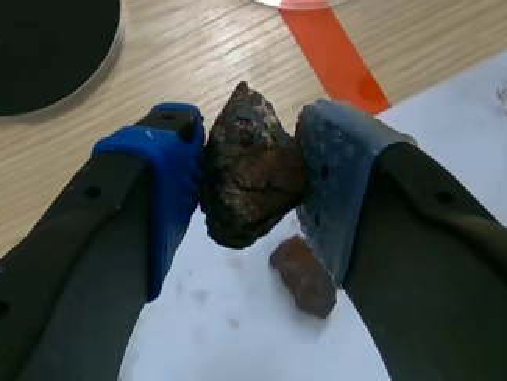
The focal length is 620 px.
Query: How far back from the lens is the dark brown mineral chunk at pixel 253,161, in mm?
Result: 142 millimeters.
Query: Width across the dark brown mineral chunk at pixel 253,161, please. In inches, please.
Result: 1.1 inches.
